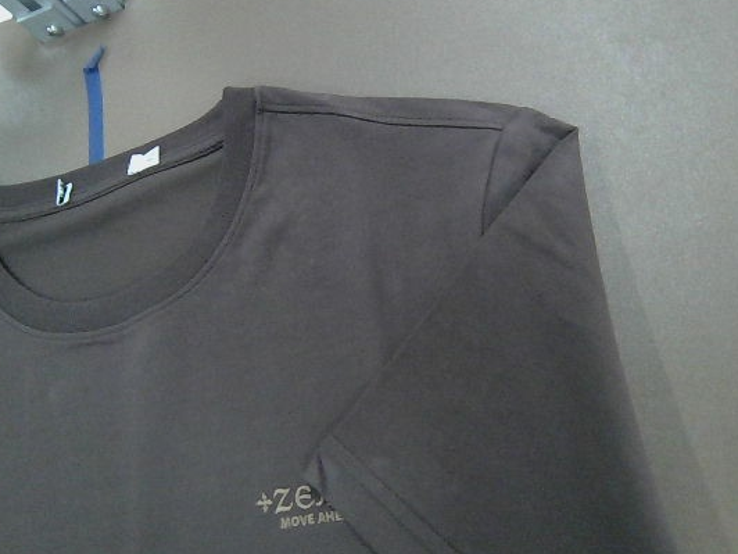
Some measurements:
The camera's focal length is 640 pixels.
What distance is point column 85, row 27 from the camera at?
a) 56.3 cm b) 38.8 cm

b)

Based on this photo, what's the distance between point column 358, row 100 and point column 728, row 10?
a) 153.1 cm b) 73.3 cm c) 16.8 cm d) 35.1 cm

c)

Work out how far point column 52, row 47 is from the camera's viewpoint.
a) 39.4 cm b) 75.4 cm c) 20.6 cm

a)

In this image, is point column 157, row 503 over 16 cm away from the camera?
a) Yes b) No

a)

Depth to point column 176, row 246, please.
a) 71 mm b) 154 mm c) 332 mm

c)

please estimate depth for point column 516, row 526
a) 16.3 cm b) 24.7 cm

b)

